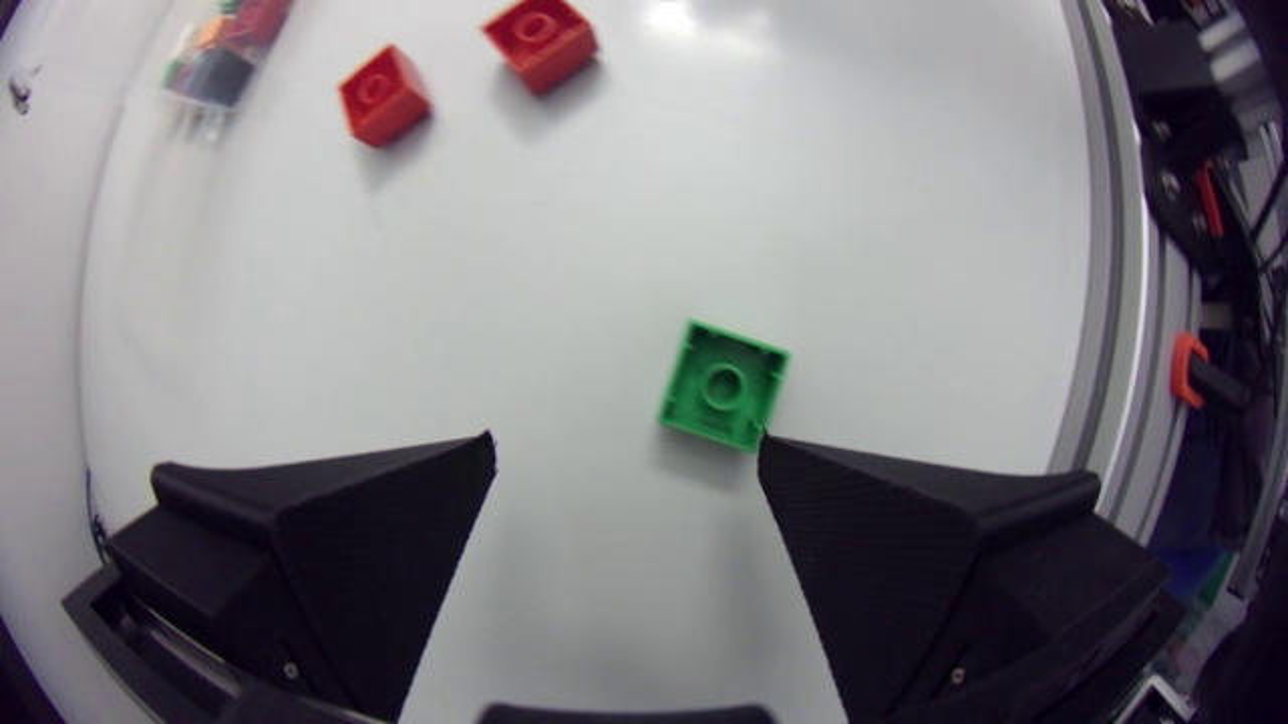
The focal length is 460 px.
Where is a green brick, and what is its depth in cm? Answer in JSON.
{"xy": [727, 379], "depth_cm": 14.7}
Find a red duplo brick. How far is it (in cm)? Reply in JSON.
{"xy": [383, 91], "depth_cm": 14.7}
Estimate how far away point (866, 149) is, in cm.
14.4
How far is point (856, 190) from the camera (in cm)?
14.4
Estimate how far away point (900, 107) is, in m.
0.141
